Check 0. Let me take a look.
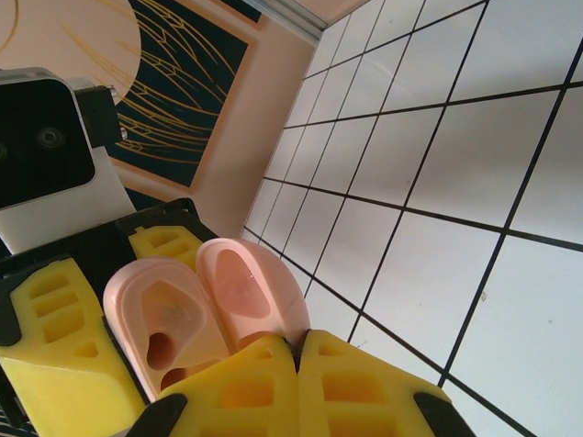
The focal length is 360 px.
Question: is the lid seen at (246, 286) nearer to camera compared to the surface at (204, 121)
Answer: yes

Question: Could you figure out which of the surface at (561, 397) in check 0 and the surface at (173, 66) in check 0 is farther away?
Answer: the surface at (173, 66) in check 0

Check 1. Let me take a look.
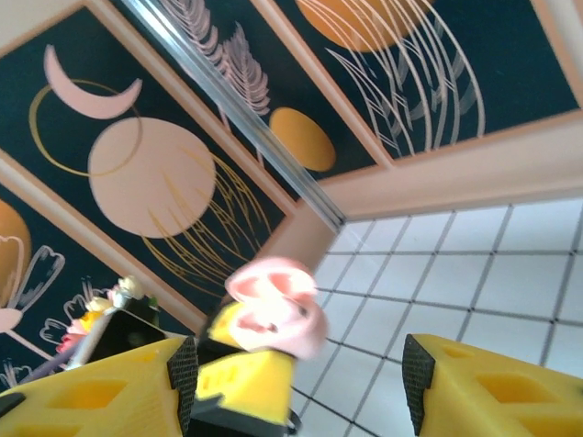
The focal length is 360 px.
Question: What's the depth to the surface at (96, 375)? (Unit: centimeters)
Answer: 7.0 cm

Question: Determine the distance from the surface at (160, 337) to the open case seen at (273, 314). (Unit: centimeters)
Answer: 10.2 cm

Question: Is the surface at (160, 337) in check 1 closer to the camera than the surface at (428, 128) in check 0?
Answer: yes

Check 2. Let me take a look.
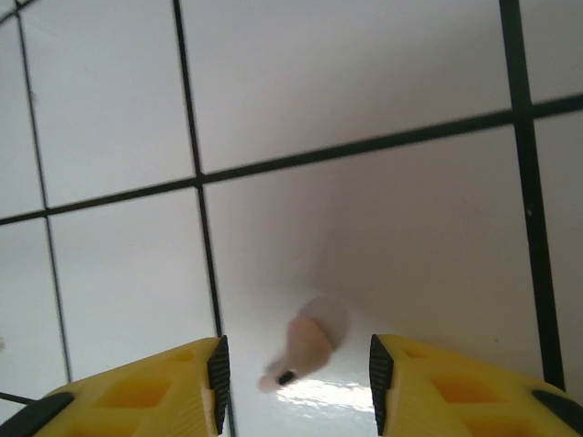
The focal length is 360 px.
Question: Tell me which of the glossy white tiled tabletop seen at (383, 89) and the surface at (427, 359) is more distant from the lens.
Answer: the glossy white tiled tabletop seen at (383, 89)

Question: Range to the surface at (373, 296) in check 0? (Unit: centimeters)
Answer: 31.7 cm

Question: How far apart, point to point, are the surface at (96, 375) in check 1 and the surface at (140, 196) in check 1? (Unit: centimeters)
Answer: 72.0 cm

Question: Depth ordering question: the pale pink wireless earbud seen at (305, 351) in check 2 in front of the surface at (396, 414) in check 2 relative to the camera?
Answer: no

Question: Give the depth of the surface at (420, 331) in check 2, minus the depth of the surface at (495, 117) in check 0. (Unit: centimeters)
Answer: -17.1 cm

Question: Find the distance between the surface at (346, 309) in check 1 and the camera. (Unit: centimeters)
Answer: 67.0 cm

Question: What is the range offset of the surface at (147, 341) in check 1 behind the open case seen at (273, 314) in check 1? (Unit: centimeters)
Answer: 5.3 cm

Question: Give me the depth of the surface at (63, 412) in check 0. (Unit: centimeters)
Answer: 8.7 cm

